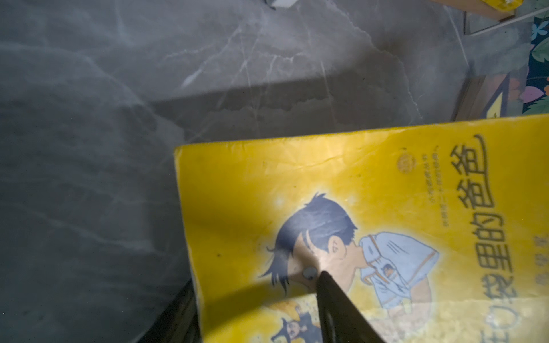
Query: Which direction, right or left, takes the gripper farther from the cartoon boy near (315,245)?
1. left
2. right
Result: 1
Query: Relative to the gripper, is the yellow book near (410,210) positioned on the left or the right in this image?
1. left
2. right
Result: 2
